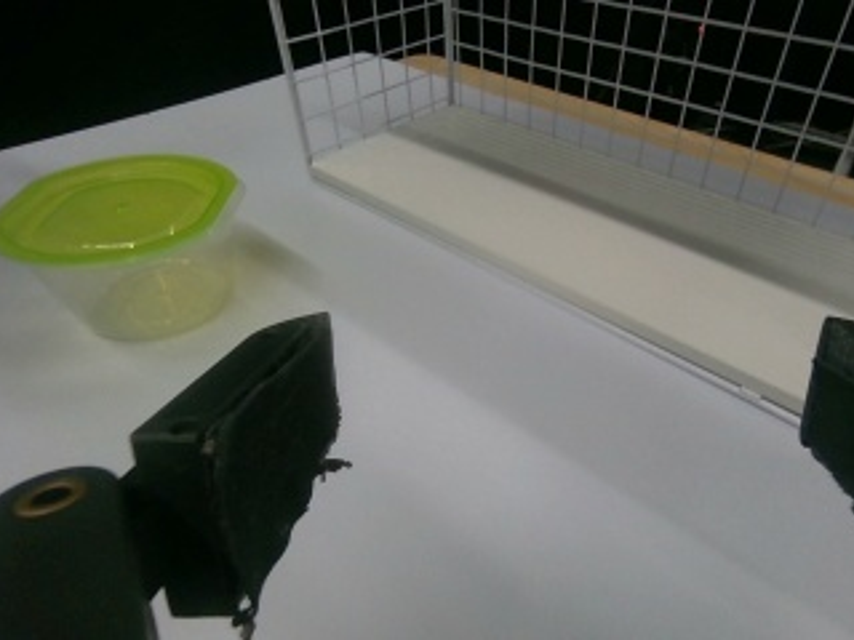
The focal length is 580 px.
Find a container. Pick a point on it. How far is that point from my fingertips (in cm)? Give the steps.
Where the fingertips would meet: at (556, 364), depth ≈ 11.2 cm
Container: at (118, 225), depth ≈ 27.1 cm
Ahead = object depth - fingertip depth = 27.1 - 11.2 = 15.9 cm
Right of the fingertips ≈ -19.3 cm
Down from the fingertips ≈ -5.4 cm
Straight-line distance = √(ahead² + right² + down²) = √(15.9² + (-19.3)² + (-5.4)²) = 25.6 cm
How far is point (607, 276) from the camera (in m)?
0.328
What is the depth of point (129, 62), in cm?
55.1
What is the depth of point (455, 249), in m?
0.362
